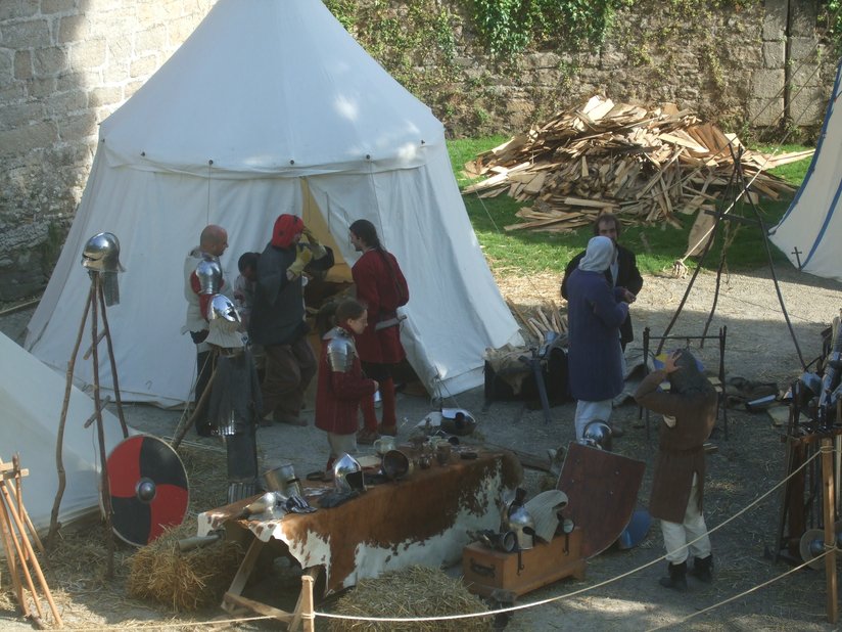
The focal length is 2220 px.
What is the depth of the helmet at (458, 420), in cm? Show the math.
Opposite edges: (440, 422), (476, 422)
True size ≈ 20.8 cm
Size in pixels = 476 - 440 = 36 px
Depth = focal length × true size / size in pixels = 2220 × 20.8 / 36 = 1282.7 cm
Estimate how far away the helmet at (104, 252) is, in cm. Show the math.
Opposite edges: (101, 232), (101, 273)
True size ≈ 20.9 cm
Size in pixels = 273 - 232 = 41 px
Depth = focal length × true size / size in pixels = 2220 × 20.9 / 41 = 1131.7 cm
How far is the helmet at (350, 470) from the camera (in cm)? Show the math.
Opposite edges: (344, 453), (344, 492)
True size ≈ 18.4 cm
Size in pixels = 492 - 453 = 39 px
Depth = focal length × true size / size in pixels = 2220 × 18.4 / 39 = 1047.4 cm
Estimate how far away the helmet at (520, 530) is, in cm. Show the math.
Opposite edges: (515, 509), (531, 549)
True size ≈ 19.9 cm
Size in pixels = √((531 - 515)² + (549 - 509)²) = 43 px
Depth = focal length × true size / size in pixels = 2220 × 19.9 / 43 = 1027.4 cm
